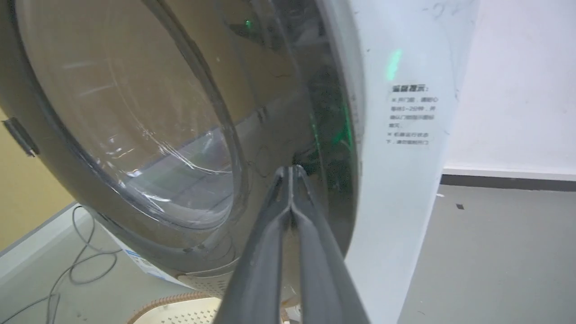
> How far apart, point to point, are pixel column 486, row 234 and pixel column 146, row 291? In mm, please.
910 mm
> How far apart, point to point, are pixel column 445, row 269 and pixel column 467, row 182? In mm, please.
340 mm
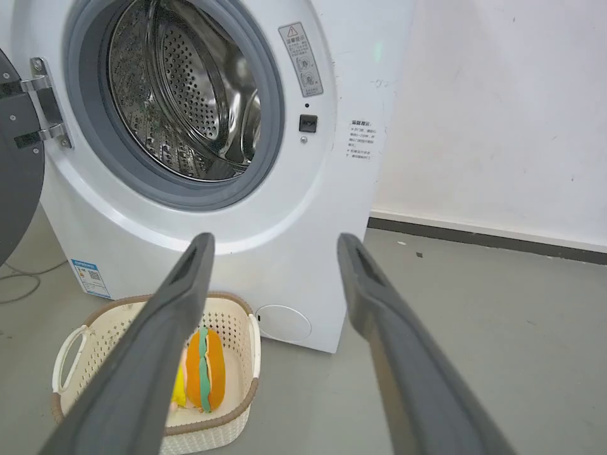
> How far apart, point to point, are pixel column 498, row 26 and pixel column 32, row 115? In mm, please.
923 mm
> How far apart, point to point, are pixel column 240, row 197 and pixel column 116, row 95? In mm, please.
286 mm
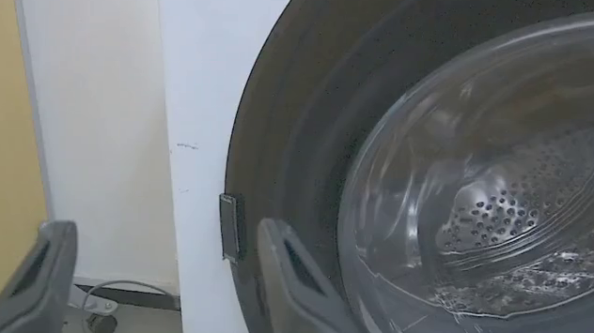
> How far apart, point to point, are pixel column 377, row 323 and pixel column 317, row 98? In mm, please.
228 mm
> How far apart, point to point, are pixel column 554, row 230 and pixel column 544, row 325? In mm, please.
88 mm
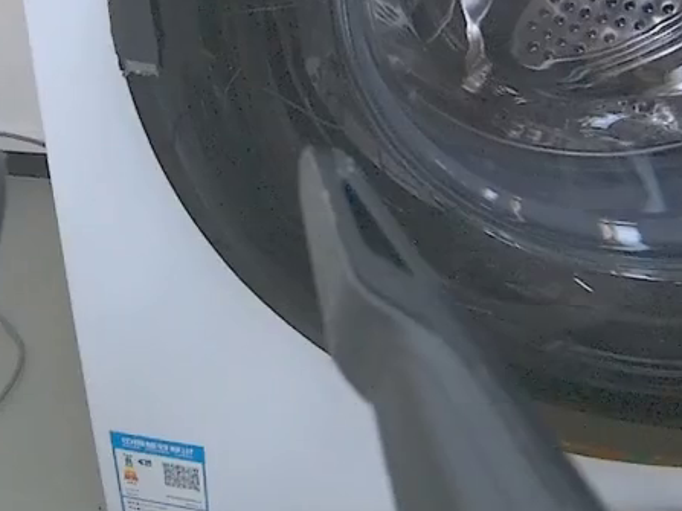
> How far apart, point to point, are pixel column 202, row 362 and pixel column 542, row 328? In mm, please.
200 mm
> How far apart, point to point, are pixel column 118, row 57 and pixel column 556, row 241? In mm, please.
248 mm
